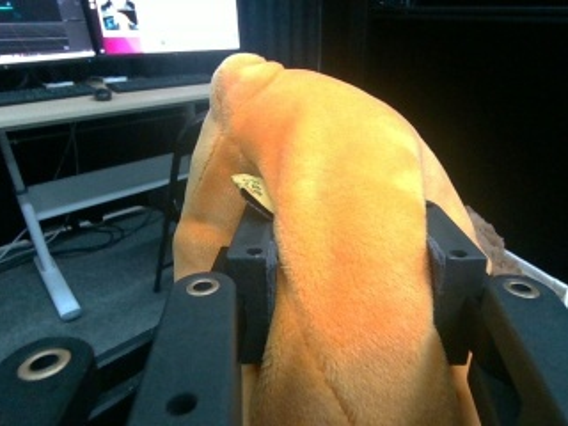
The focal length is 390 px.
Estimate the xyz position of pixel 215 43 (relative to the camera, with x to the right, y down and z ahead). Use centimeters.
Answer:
(-30.9, -77.1, 176.7)

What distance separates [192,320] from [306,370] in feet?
0.079

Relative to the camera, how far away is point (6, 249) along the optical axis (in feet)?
5.947

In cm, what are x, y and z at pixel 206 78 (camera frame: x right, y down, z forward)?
(-33.2, -57.9, 168.2)

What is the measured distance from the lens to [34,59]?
1.401m

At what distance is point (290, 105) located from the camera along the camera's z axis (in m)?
0.102

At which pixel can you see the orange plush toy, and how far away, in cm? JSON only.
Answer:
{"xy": [345, 267], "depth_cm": 7.8}

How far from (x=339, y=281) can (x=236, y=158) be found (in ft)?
0.160

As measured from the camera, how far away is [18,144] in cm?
163.9

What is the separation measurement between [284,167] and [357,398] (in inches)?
2.00

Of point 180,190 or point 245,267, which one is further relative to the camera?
point 180,190

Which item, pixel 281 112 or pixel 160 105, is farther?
pixel 160 105

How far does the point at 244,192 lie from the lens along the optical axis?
9.3cm

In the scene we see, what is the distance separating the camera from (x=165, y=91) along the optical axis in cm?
149.6

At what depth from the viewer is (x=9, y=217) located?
180.2 cm

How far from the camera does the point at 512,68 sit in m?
1.136

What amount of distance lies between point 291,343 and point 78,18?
1.718m

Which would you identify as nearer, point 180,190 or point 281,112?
point 281,112
